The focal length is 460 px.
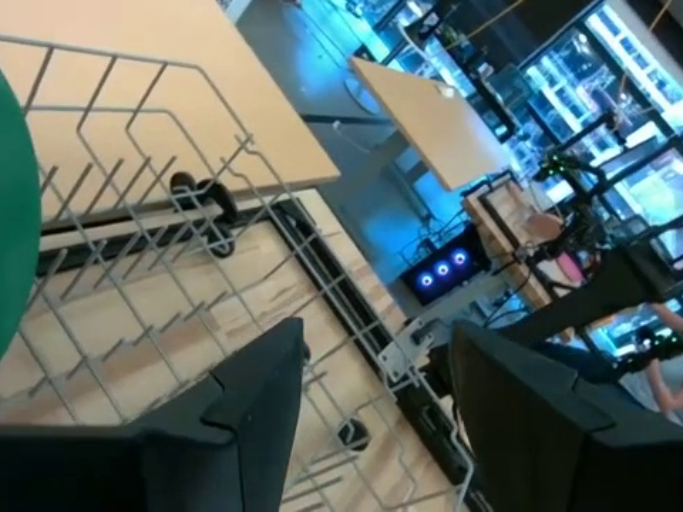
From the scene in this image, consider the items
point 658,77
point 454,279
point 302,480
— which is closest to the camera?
point 302,480

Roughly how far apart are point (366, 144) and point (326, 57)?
0.986 m

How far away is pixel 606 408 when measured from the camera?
0.065m

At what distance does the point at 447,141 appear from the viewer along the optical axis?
7.396 feet

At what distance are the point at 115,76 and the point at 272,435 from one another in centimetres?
77.0

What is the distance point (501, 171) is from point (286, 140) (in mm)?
1968

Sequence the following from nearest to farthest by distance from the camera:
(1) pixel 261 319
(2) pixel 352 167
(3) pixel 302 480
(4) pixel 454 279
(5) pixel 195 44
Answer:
(3) pixel 302 480 < (1) pixel 261 319 < (5) pixel 195 44 < (4) pixel 454 279 < (2) pixel 352 167

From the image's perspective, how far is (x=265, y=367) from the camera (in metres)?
0.076

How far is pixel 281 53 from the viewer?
3.189 metres

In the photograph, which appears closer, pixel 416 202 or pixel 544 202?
pixel 544 202

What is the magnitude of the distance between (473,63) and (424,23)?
518mm

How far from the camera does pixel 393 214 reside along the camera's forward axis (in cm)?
304.6

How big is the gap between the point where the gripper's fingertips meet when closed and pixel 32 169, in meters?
0.200

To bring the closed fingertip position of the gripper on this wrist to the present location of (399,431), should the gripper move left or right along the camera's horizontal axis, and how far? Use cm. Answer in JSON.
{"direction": "right", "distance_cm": 7.7}

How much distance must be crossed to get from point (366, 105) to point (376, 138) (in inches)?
16.71

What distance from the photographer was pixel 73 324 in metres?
0.438

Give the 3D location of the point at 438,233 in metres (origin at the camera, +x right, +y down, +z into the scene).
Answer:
(0.667, -0.151, 3.183)

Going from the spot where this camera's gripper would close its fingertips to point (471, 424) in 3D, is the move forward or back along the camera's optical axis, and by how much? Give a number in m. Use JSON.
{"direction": "back", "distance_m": 0.020}

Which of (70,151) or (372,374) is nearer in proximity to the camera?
(70,151)

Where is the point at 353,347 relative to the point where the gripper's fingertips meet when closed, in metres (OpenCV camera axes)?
(0.011, 0.123, 0.610)

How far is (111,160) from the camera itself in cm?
57.4

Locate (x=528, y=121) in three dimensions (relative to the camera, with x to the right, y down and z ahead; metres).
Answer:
(1.511, -1.087, 3.751)

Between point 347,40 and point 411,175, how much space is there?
1721 mm

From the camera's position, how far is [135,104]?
2.247ft

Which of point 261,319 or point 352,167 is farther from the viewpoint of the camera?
point 352,167

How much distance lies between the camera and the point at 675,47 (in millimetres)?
3631

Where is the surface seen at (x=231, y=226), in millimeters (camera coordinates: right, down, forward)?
(-159, -42, 660)
